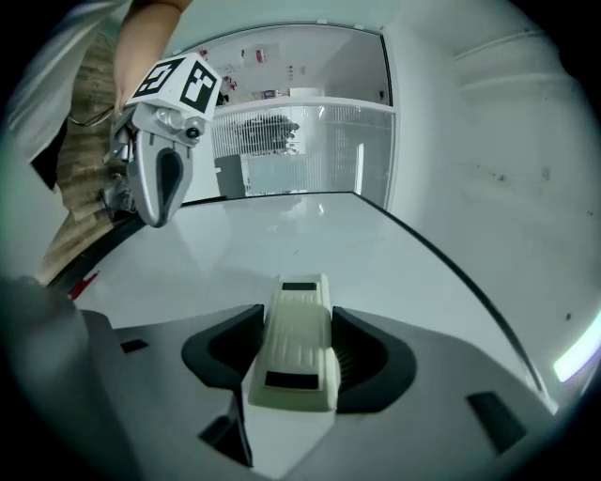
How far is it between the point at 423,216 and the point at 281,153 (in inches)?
67.05

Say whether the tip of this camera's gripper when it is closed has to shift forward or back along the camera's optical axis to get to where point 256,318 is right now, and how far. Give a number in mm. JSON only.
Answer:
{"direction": "back", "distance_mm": 28}

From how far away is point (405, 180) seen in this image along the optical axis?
119.2 centimetres

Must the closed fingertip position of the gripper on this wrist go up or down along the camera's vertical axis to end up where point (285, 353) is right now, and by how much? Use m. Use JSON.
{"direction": "down", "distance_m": 0.018}

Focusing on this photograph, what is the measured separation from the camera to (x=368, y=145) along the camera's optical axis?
1.068 meters

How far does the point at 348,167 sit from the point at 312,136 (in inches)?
16.49

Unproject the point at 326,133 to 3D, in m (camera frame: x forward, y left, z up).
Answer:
(1.025, -0.203, 0.891)

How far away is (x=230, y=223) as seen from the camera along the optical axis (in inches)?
13.78

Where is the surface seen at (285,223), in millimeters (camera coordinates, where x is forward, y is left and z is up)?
(330, 40, 39)

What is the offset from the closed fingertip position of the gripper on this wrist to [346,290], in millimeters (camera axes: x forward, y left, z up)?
(52, -59, -7)

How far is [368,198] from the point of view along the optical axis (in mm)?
1298

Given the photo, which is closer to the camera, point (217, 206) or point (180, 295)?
point (180, 295)

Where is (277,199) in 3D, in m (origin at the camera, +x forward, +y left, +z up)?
(0.516, 0.092, 0.150)

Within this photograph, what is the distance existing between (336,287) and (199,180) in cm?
151.7

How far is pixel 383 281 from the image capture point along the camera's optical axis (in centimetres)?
16.4

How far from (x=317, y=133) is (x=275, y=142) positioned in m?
0.361

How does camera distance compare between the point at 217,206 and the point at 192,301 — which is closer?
the point at 192,301

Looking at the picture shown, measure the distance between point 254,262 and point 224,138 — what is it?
52.76 inches

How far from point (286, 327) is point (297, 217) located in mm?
295

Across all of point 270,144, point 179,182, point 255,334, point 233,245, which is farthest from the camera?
point 270,144

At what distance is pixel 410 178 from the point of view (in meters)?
1.184

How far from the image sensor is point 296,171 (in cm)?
117.0

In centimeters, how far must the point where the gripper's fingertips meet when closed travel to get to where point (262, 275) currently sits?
9.3

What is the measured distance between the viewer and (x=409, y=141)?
1012mm

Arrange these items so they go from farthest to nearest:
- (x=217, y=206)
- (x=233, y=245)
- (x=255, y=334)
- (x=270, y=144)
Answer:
(x=270, y=144), (x=217, y=206), (x=233, y=245), (x=255, y=334)

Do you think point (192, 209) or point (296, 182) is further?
point (296, 182)

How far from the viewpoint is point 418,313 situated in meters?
0.118
